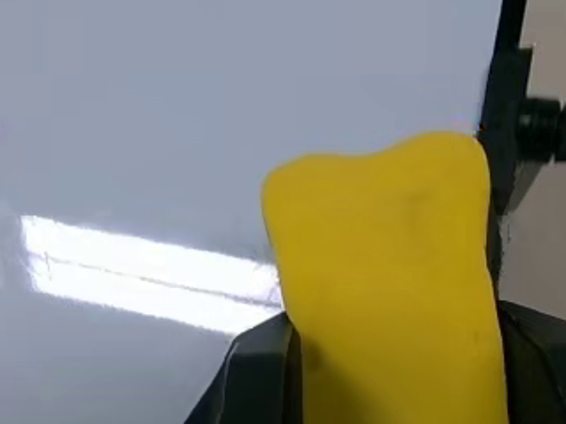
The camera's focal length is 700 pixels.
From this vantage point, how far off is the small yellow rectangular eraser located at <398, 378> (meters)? 0.085 m
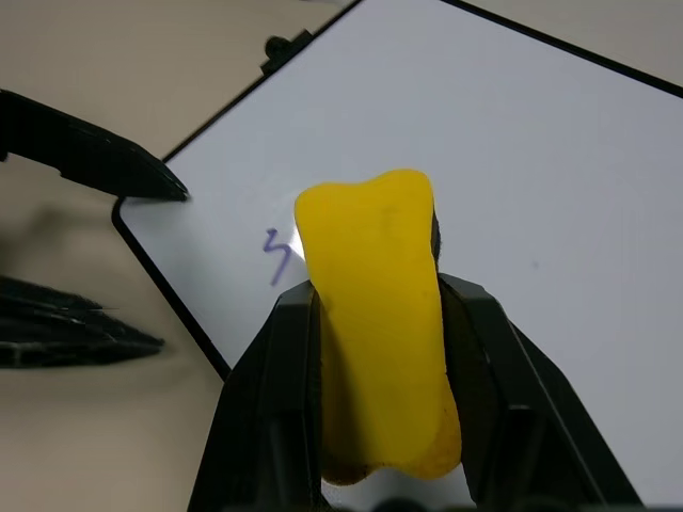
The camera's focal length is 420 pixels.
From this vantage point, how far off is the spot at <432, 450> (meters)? 0.080 m
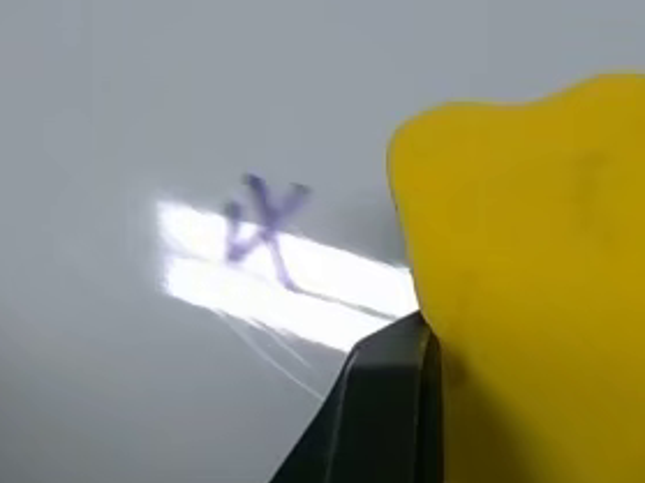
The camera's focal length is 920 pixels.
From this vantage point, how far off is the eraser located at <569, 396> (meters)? 0.085 m
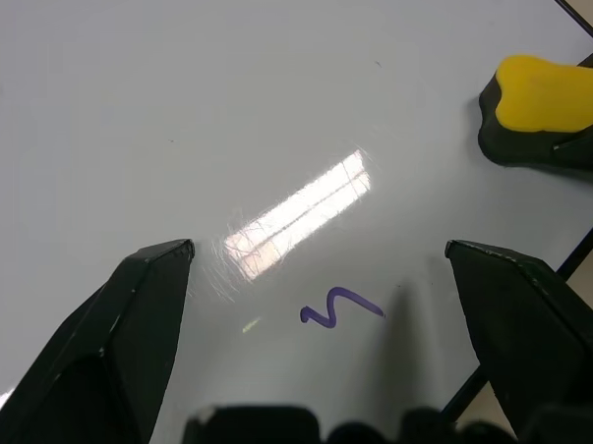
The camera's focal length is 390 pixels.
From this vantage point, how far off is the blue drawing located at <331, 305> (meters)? 0.111 m
